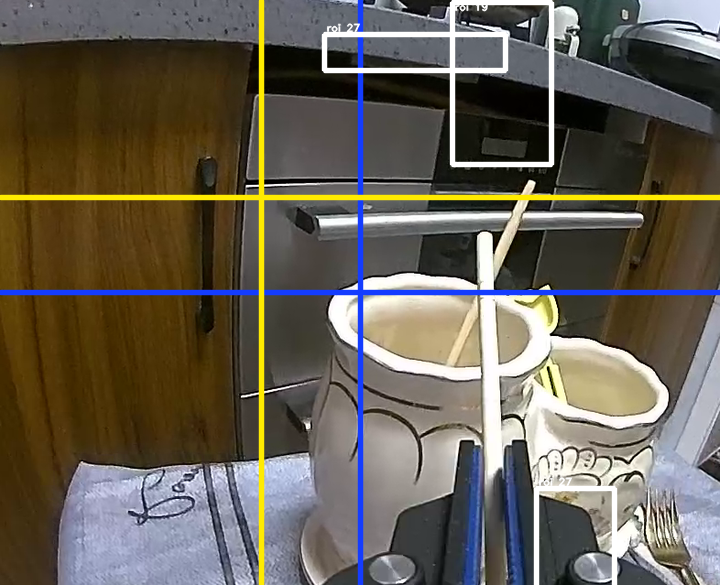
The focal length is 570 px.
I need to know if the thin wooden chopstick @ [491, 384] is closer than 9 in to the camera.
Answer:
yep
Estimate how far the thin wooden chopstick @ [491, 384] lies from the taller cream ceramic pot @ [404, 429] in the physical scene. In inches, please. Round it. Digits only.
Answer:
2
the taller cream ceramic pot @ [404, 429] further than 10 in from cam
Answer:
nope
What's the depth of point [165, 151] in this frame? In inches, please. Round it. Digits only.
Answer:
17
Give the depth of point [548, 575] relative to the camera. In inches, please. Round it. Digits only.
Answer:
3
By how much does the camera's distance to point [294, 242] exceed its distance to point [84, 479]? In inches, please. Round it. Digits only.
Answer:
8
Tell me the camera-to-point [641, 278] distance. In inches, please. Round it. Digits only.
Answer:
34
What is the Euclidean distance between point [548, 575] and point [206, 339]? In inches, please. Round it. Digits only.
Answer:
18
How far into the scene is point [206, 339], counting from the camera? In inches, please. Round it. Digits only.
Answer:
20
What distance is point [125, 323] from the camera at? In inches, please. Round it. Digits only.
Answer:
18
